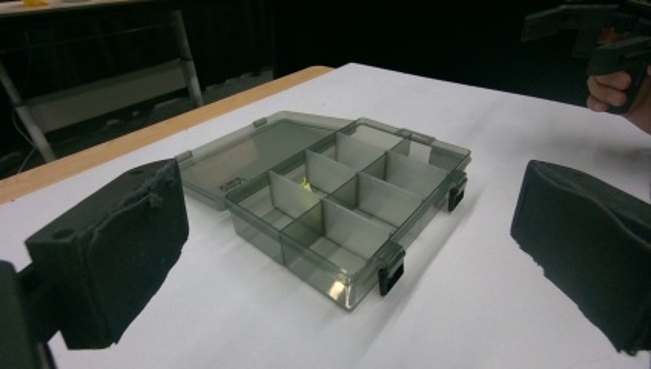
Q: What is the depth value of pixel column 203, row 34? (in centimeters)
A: It's 219.3 centimeters away.
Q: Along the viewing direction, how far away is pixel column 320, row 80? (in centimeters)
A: 62.4 centimeters from the camera.
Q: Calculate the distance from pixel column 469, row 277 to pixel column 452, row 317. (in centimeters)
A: About 4.0 centimeters.
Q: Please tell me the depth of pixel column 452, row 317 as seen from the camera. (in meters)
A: Estimated at 0.218 meters.
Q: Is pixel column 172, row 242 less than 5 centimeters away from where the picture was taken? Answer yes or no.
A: No.
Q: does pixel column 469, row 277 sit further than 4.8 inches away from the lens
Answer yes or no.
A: Yes.
